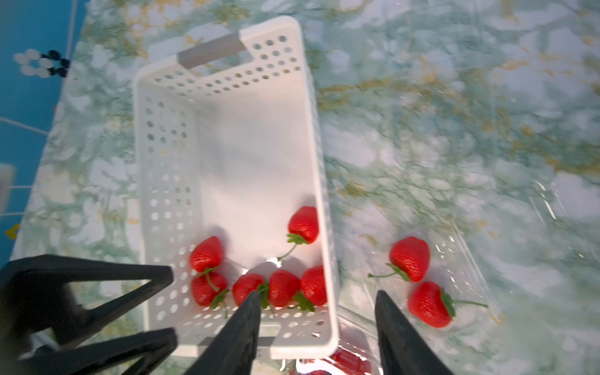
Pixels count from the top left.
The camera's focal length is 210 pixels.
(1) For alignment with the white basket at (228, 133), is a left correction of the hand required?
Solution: Yes
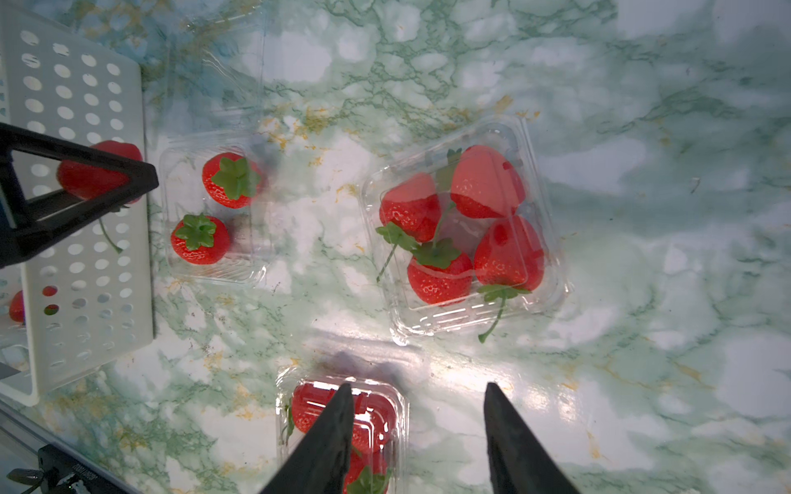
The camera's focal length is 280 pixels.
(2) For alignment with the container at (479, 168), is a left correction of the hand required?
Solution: No
